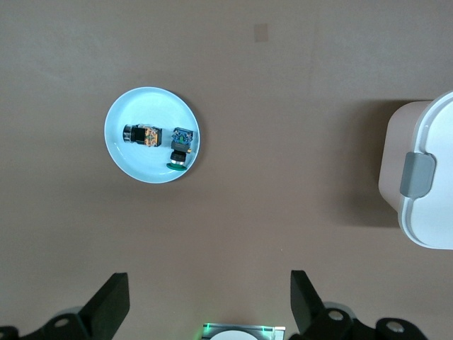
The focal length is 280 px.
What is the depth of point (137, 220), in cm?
59.0
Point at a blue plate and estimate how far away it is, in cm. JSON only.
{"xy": [145, 164], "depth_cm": 55.0}
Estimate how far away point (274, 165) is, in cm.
54.2
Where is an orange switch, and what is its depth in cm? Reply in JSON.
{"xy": [140, 134], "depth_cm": 50.6}
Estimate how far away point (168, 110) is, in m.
0.520
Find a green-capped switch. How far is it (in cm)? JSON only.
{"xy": [180, 150], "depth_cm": 51.3}
